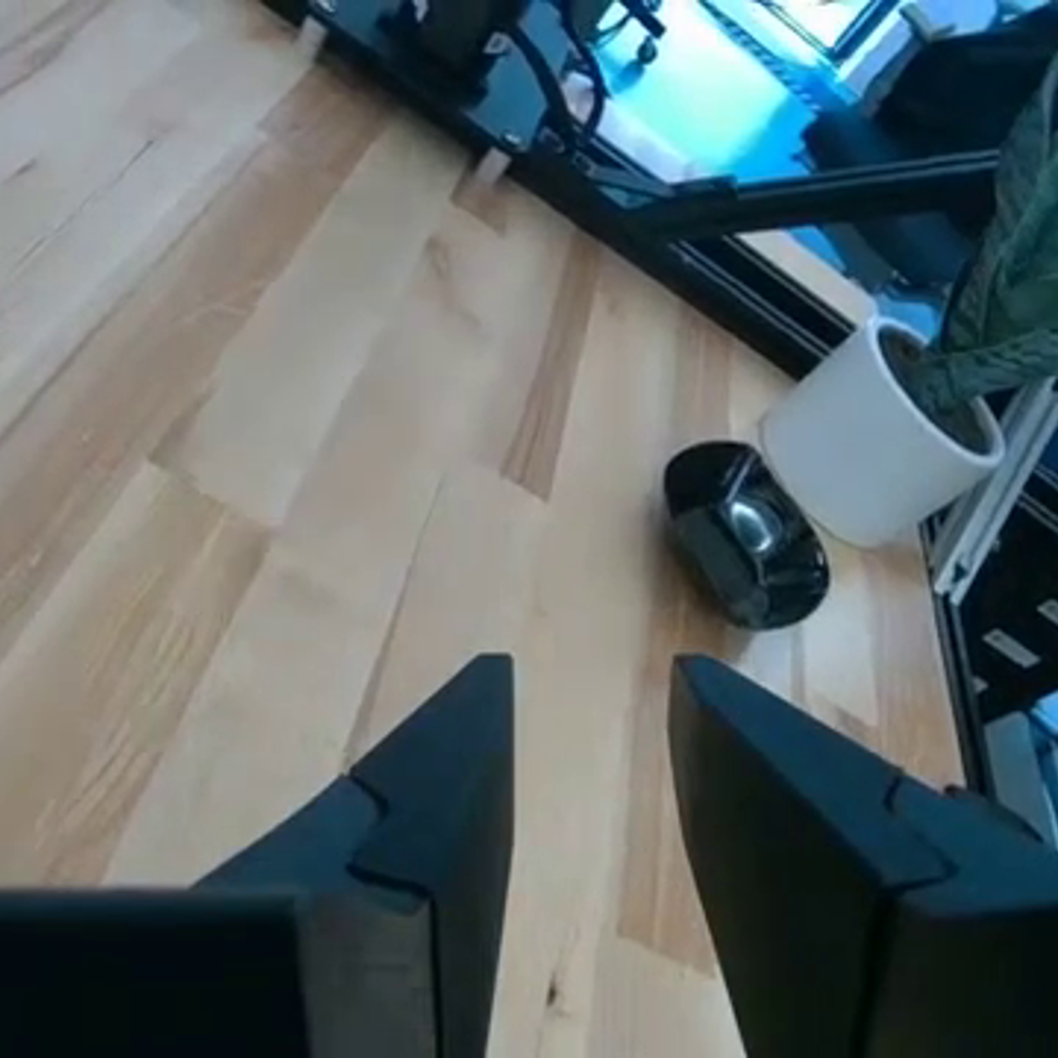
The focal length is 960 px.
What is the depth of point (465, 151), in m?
0.497
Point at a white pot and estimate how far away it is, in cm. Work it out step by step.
Pixel: (868, 465)
Edge pixels: (811, 371), (941, 507)
Size in pixels = √((941 − 811)² + (507 − 371)²) = 188 px
True size ≈ 9.2 cm
Distance from the camera = focal length × true size / size in pixels = 960 × 9.2 / 188 = 47.0 cm
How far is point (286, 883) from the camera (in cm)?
5.8
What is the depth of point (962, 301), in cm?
43.2
